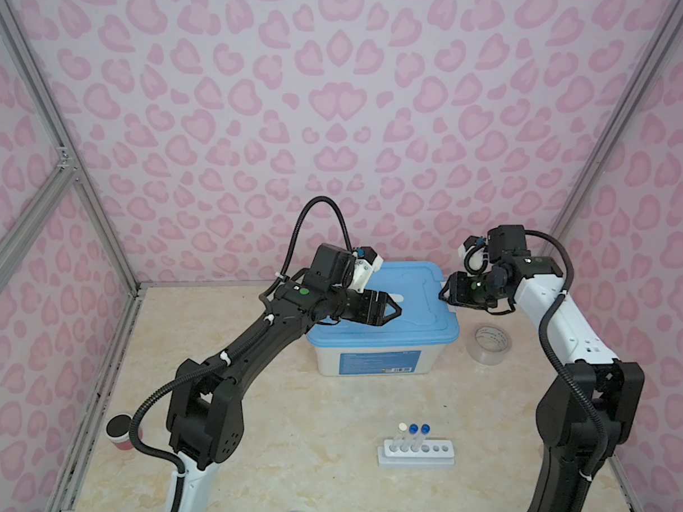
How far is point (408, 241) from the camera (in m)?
1.16
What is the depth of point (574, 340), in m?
0.56
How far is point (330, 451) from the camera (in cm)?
91.0
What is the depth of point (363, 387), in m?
1.00
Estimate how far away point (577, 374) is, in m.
0.52
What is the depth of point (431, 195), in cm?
105.3
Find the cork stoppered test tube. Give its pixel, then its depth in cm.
(402, 427), 76.9 cm
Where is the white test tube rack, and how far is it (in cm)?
(432, 453), 85.8 cm
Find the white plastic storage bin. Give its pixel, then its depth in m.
(407, 360), 0.956 m
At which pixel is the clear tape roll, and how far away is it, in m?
(489, 345), 1.081 m
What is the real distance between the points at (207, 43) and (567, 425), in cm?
88.9
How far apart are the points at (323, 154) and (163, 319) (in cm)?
61.0
